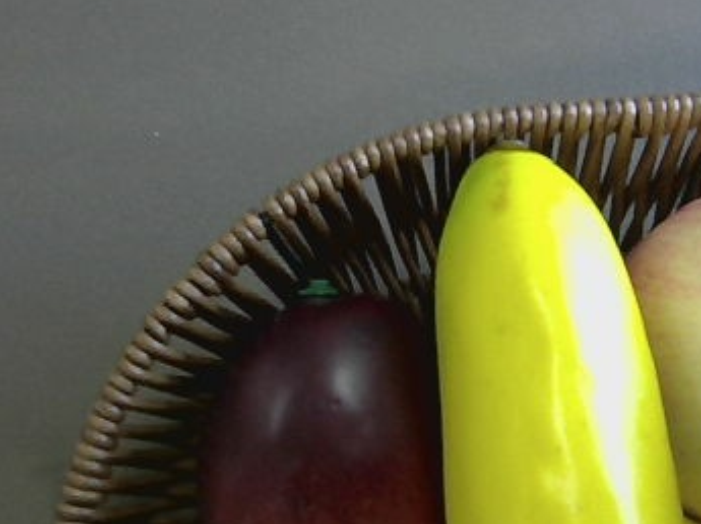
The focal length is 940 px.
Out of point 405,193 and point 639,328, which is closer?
point 639,328

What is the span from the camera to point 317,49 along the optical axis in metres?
0.255

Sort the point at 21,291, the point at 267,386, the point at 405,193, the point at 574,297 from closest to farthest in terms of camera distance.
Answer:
the point at 574,297, the point at 267,386, the point at 405,193, the point at 21,291

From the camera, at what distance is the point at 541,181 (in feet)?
0.633

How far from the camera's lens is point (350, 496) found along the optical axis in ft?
0.613

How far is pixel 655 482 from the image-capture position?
0.167 m

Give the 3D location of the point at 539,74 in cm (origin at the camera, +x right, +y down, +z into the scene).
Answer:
(5.2, -5.2, 26.0)

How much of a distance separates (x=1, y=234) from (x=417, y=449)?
0.417 ft

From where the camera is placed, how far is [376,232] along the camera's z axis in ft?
0.738

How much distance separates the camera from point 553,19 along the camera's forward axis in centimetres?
26.1

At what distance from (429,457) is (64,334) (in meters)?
0.109

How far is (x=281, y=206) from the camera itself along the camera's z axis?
20.6 centimetres

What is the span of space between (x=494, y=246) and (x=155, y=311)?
7.4 centimetres

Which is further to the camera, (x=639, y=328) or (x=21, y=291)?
(x=21, y=291)

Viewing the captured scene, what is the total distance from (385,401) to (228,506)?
3.9cm

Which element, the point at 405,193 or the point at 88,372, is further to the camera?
the point at 88,372

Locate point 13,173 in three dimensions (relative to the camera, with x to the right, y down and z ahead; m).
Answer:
(-0.089, -0.023, 0.246)

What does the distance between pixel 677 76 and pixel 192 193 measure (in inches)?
5.44

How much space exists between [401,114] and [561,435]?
0.384 feet

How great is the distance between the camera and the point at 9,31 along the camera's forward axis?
0.248 m

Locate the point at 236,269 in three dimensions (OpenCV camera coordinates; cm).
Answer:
(-2.5, 0.2, 20.6)

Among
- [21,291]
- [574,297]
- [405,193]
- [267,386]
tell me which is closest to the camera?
[574,297]

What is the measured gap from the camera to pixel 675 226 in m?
0.211
